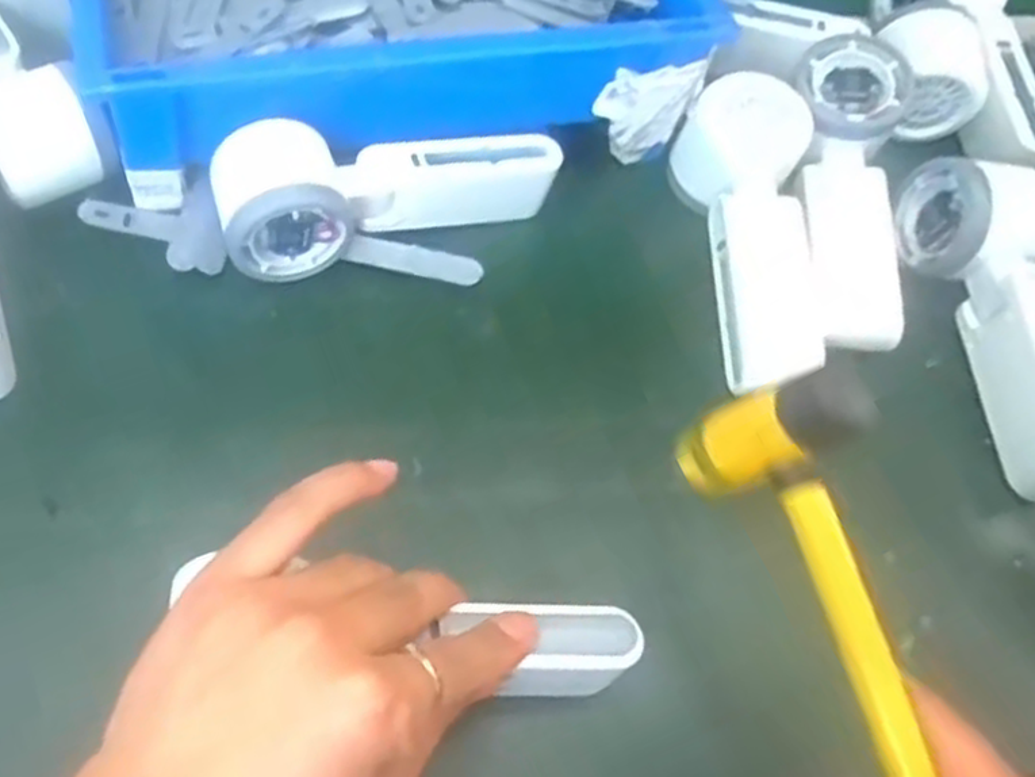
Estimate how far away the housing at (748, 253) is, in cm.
47.8
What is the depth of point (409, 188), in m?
0.439
